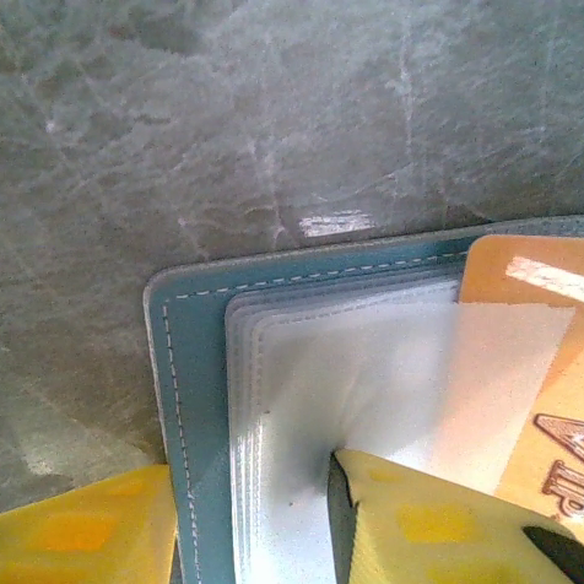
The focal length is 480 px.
Operator: Does dragging the orange card at (x=574, y=469) leftward take it away from the middle of the image?
Robot: No.
Operator: Suppose the picture is mirrored left-to-right. Is the orange card at (x=574, y=469) then to the right or left of the teal wallet at (x=187, y=299)?
Robot: Left.
